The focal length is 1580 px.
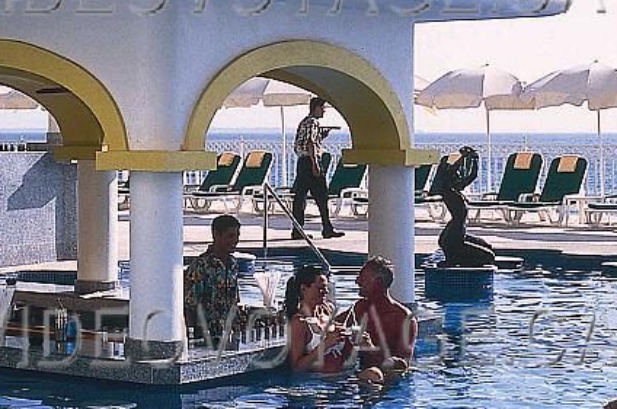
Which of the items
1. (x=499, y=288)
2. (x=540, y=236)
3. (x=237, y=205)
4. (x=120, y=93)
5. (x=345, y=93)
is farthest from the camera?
(x=237, y=205)

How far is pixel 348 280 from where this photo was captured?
18188mm

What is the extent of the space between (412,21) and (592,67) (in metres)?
14.8

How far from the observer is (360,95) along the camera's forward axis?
13393 mm

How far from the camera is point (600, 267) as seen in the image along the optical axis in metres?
19.4

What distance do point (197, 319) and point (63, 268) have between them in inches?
286

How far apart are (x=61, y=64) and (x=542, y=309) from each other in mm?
6338

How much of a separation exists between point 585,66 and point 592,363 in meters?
16.2

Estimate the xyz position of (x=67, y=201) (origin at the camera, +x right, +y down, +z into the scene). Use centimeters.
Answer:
(-307, -4, 2022)

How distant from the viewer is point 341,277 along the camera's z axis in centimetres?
1850

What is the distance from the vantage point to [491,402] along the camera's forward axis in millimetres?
10842

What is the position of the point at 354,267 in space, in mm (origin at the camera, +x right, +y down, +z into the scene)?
(571, 779, 19733)

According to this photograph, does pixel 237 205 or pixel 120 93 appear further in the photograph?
pixel 237 205

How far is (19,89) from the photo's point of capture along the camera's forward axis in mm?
16095

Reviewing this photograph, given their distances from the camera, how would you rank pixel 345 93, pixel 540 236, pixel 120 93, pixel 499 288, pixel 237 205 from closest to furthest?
pixel 120 93, pixel 345 93, pixel 499 288, pixel 540 236, pixel 237 205

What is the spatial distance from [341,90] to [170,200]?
8.41 ft

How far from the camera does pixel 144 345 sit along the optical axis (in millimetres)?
11331

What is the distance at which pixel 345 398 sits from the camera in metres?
11.0

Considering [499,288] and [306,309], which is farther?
[499,288]

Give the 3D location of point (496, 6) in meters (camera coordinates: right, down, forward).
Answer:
(1.55, -1.63, 13.03)

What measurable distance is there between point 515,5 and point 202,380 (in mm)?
4205

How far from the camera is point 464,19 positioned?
13.8 meters

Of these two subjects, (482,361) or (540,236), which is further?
(540,236)
